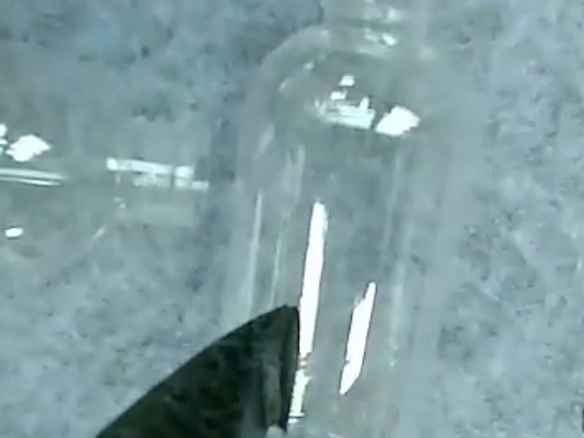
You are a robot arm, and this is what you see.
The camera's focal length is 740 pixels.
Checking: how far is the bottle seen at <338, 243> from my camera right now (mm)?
It's about 160 millimeters away.
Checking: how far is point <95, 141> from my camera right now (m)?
0.156 meters.
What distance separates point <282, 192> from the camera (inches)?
Roughly 6.2 inches from the viewpoint.
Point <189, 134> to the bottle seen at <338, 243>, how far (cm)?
Around 3.9 centimeters, point to point.
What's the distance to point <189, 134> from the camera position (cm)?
Maybe 15.4 centimeters.
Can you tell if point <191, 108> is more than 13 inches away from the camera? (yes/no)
No.
